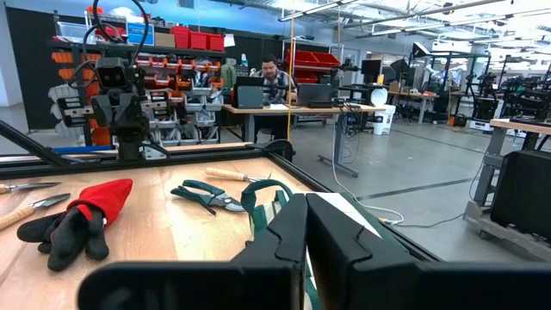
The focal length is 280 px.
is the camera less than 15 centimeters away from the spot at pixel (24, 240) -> nope
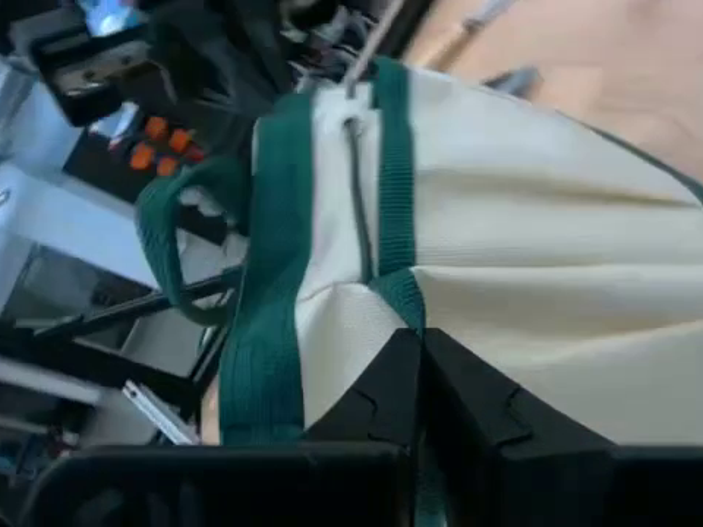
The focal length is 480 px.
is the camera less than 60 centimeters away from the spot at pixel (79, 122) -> yep
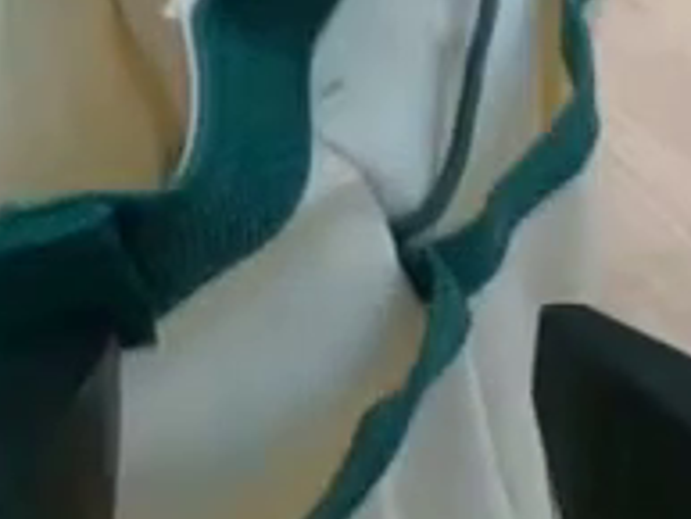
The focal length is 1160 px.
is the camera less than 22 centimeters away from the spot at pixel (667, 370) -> yep
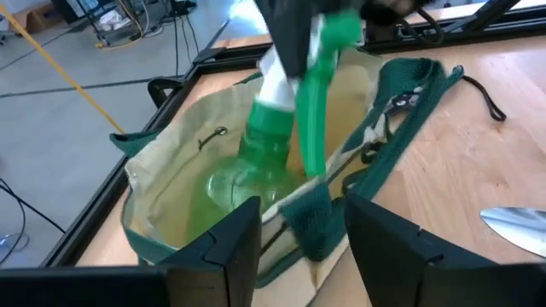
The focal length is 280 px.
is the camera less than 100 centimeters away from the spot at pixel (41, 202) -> nope
